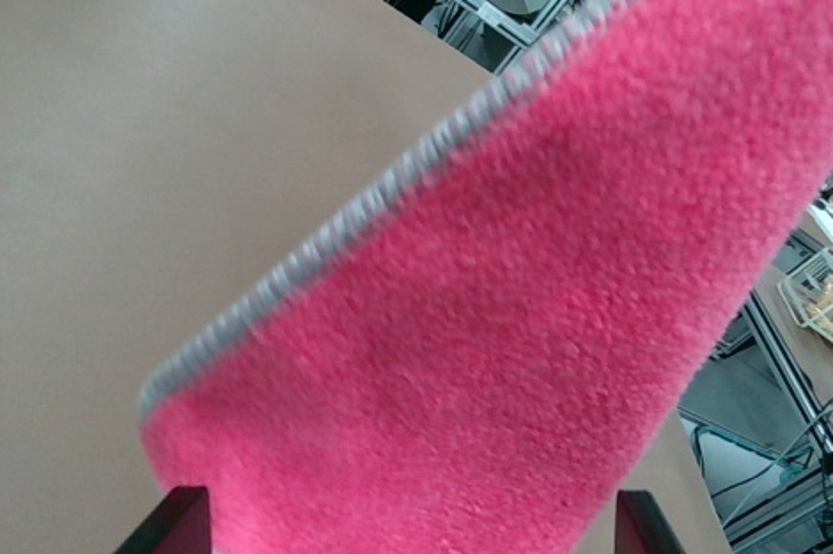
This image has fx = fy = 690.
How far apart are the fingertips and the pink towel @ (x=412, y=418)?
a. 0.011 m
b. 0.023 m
b

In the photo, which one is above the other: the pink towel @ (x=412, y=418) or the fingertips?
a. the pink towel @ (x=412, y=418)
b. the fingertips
a

